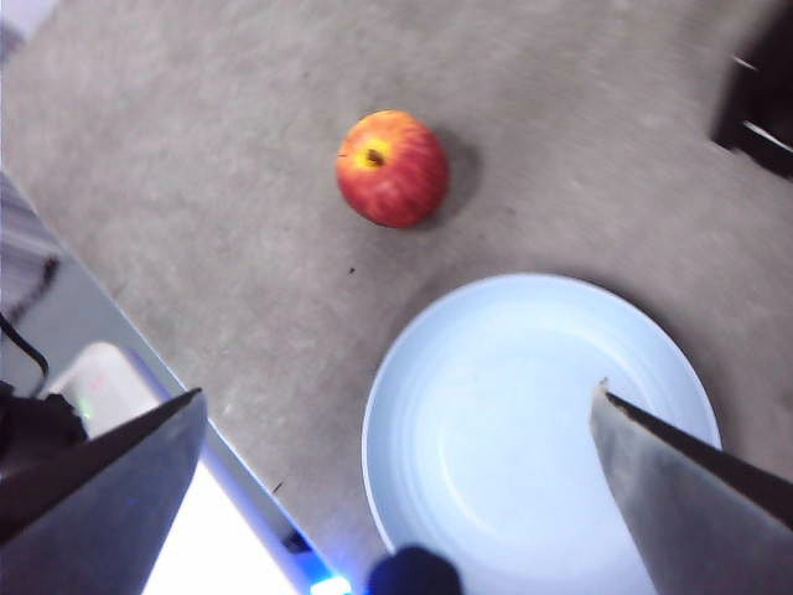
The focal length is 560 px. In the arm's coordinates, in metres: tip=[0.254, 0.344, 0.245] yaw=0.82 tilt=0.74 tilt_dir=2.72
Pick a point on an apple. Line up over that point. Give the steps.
Apple: at (393, 167)
Going straight down, the gripper lands at: (507, 452)
Gap right in the picture ~ -0.055 m
Gap up in the picture ~ 0.166 m
Picture right, in the arm's axes = (cos(yaw), sin(yaw)) = (cos(0.82), sin(0.82)) = (0.682, 0.731)
Picture up, in the arm's axes = (-sin(yaw), cos(yaw)) = (-0.731, 0.682)
Move = gap right * picture right + gap up * picture up = -0.055 * (0.682, 0.731) + 0.166 * (-0.731, 0.682) = (-0.159, 0.073) m
New position = tip + move = (0.254, 0.344) + (-0.159, 0.073) = (0.095, 0.417) m
Distance to move = sqrt((-0.159)**2 + 0.073**2) = 0.175 m
Lined up before the move (within 0.02 m)? 0.175 >= 0.02, so no
